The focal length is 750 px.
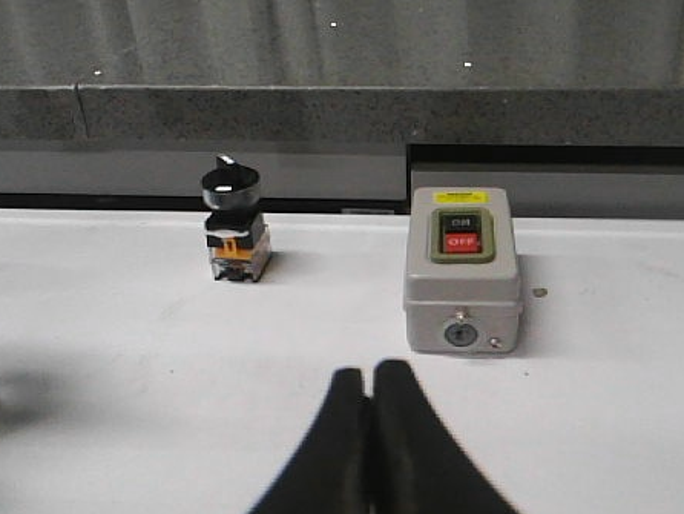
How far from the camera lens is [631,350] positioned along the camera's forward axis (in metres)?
0.394

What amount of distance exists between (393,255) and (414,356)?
105mm

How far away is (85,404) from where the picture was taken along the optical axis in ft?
1.271

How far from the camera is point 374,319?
1.420 feet

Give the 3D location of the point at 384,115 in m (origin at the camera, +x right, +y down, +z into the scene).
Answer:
(0.028, -0.092, 0.488)

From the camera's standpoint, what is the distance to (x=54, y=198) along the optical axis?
580mm

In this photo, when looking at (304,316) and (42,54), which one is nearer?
(304,316)

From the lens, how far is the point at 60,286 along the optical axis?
481 millimetres

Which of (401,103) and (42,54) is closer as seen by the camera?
(401,103)

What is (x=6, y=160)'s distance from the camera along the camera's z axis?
56.3 centimetres

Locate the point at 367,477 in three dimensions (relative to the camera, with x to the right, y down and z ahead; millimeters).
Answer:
(3, 24, 84)

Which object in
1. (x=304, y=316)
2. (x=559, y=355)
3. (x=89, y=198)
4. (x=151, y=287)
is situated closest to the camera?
(x=559, y=355)

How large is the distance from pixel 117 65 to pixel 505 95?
0.927 ft

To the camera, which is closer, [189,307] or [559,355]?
[559,355]

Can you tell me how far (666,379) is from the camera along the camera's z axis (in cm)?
37.4

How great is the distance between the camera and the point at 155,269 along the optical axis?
493 millimetres

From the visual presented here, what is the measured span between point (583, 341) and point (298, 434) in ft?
0.524

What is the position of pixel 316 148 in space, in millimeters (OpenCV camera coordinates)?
(-17, -75, 517)

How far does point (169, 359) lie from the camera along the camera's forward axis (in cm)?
41.3

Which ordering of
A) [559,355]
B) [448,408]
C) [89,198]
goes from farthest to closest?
[89,198] → [559,355] → [448,408]

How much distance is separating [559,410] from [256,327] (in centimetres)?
17.1

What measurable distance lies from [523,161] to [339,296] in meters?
0.162

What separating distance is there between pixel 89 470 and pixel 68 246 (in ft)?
0.706
